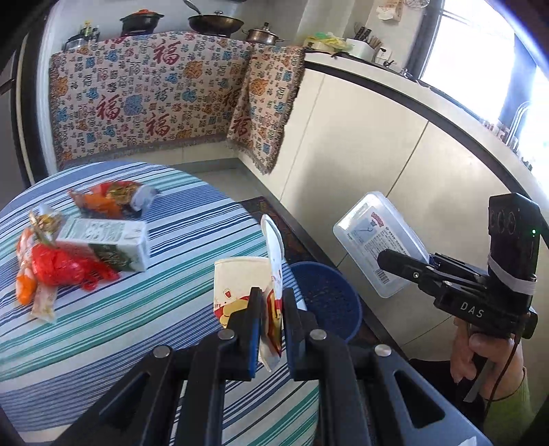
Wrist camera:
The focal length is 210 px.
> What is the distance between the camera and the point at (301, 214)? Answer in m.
0.885 metres.
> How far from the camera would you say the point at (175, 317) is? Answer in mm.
187 millimetres.
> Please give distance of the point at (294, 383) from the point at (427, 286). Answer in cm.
14.9 centimetres.
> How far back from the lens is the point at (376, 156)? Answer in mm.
533 millimetres.
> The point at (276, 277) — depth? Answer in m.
0.103 metres.
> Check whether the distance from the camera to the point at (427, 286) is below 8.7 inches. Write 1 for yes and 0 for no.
1
